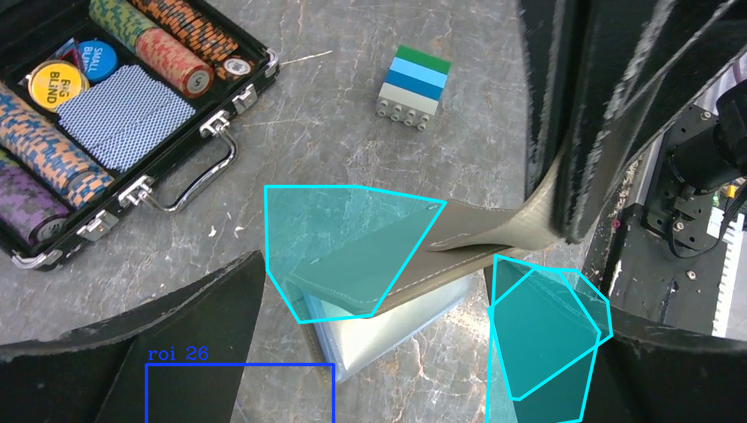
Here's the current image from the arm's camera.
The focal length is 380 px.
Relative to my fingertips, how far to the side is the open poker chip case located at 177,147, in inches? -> left 7 inches
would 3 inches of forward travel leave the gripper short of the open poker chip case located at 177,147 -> yes
